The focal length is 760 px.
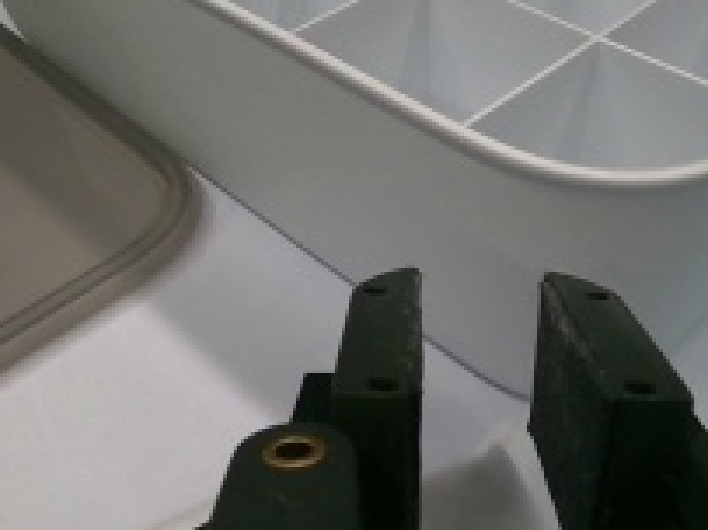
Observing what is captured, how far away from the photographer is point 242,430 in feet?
0.617

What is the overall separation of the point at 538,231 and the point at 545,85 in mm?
64

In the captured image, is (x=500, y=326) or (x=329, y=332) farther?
(x=329, y=332)

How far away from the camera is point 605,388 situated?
73mm

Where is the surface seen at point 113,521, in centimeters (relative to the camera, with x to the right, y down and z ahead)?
(-5.5, 5.9, 17.5)

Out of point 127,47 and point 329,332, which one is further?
point 127,47

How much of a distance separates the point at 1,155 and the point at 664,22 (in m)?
0.220

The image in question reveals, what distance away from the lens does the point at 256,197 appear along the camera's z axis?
229mm

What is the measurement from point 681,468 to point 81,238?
20.5 cm

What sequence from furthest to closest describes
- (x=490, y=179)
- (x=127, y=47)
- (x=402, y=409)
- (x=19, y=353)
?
(x=127, y=47) > (x=19, y=353) > (x=490, y=179) > (x=402, y=409)

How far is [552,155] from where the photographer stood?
0.202 meters

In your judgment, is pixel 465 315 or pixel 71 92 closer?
pixel 465 315

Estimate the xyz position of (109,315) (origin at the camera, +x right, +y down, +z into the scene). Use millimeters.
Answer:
(-68, 15, 219)

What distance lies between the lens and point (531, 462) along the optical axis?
17.3cm

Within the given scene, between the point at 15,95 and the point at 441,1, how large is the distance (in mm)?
166

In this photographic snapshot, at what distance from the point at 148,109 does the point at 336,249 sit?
0.292ft

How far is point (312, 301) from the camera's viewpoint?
0.708 ft

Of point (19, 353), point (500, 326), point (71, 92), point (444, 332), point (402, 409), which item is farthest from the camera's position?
point (71, 92)

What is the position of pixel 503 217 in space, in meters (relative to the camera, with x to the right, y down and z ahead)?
(0.028, -0.009, 0.141)

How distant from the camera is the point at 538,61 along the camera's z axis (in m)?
0.213

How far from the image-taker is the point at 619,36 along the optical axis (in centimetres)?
20.4

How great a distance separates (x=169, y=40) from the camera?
206 mm

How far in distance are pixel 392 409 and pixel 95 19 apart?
202 millimetres
